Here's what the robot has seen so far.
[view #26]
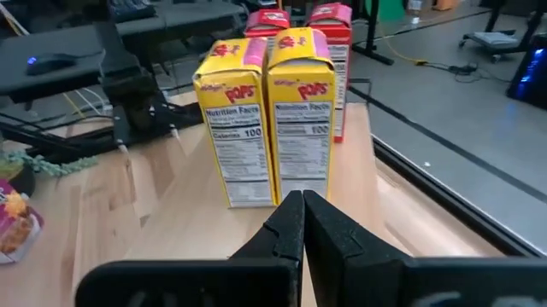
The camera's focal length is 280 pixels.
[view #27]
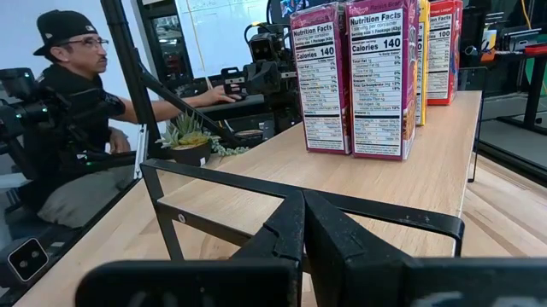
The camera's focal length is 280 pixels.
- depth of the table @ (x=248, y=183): 15.2 cm
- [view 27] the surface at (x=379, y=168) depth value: 21.3 cm
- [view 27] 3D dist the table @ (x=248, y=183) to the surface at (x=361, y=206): 6.1 cm
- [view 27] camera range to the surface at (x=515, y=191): 40.5 cm
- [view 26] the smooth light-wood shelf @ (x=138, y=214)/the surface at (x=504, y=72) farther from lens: the surface at (x=504, y=72)
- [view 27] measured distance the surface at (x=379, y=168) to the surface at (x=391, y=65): 7.6 cm
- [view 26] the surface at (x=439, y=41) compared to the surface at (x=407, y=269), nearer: the surface at (x=407, y=269)
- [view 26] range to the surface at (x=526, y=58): 212.6 cm
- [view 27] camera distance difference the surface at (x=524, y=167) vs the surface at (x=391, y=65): 24.8 cm
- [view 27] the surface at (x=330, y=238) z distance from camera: 6.7 cm
